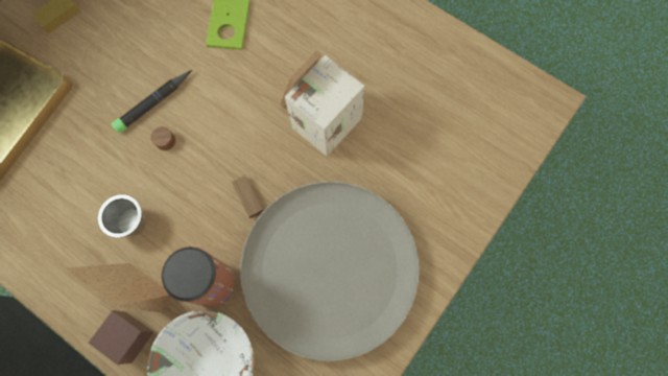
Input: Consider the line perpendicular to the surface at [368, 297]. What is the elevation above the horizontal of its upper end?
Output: 90°
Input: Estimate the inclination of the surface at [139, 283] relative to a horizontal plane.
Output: 78°
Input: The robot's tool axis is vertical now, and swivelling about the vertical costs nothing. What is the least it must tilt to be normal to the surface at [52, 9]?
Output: 0°
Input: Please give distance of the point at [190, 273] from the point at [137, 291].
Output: 9.6 centimeters
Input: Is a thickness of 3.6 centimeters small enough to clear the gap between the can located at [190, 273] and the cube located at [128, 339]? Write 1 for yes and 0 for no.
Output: 1
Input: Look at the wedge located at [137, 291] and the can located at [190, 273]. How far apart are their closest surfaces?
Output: 2.4 centimeters
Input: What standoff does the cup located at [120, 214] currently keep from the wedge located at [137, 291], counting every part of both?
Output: 3.7 centimeters
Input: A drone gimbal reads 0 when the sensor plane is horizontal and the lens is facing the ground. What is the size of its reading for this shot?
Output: 16°
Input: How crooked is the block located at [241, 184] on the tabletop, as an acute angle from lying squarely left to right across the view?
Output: 62°
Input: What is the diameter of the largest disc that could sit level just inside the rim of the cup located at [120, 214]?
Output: 5.3 centimeters
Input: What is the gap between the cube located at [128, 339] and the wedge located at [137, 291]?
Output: 2.4 centimeters
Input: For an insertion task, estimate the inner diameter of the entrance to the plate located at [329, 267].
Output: 24.4 centimeters
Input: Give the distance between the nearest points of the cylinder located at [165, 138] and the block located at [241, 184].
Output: 11.1 centimeters
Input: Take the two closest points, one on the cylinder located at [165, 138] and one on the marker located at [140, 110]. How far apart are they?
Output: 3.8 centimeters
